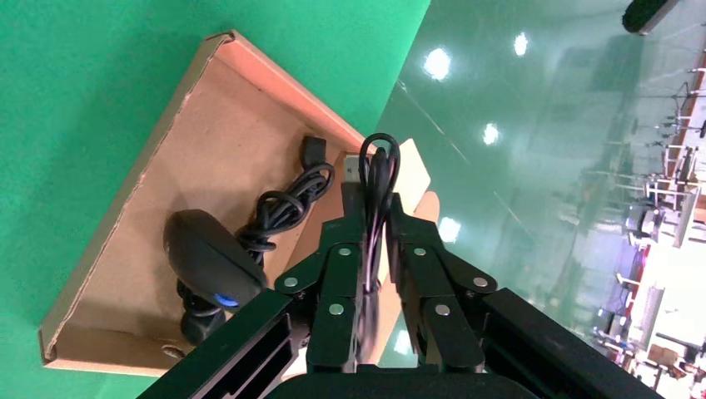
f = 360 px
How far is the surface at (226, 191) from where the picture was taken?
312 millimeters

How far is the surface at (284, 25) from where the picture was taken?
307 millimeters

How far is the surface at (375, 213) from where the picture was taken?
148 millimeters

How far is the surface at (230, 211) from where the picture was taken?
317 millimeters

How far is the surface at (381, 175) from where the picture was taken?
149 millimeters

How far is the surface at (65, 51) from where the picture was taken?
216 millimeters

